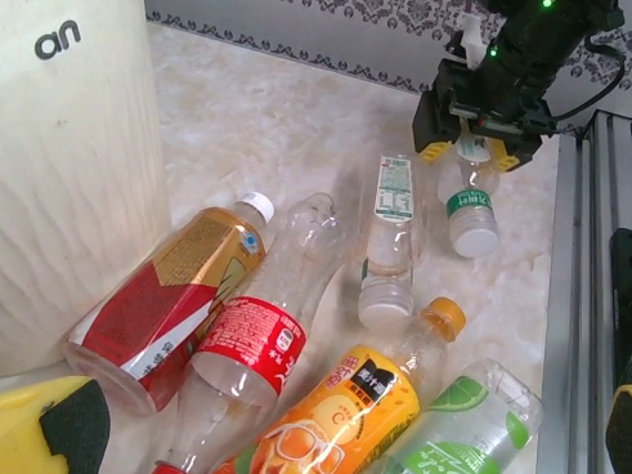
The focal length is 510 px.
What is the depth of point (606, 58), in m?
0.599
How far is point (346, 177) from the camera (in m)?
0.515
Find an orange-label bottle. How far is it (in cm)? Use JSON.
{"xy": [303, 465], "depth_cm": 27.0}
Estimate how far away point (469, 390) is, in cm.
31.4
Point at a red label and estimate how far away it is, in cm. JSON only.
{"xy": [254, 332], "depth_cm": 31.8}
